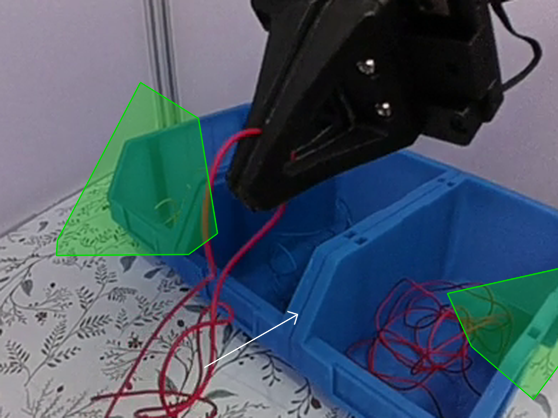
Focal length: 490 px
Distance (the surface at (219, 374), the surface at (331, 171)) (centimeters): 25.8
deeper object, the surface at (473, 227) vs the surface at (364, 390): surface at (473, 227)
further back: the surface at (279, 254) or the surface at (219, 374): surface at (279, 254)
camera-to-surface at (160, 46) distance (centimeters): 77.7
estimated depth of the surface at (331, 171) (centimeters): 18.3
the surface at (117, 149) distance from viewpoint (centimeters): 77.3
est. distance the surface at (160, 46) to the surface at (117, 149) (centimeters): 18.8
